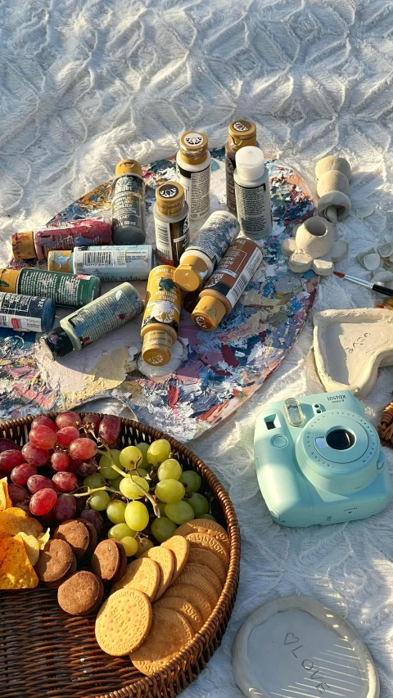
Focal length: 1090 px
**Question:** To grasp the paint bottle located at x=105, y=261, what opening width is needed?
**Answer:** 3.7 cm

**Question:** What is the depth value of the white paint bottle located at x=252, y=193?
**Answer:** 115.6 cm

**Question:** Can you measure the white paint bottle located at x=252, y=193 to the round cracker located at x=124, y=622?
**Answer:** 48.3 cm

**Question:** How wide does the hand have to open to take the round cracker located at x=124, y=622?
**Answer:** 5.8 cm

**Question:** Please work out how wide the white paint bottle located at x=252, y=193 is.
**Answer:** 3.7 cm

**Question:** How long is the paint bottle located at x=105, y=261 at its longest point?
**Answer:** 11.2 cm

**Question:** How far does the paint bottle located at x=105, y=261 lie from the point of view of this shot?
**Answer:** 115.6 cm

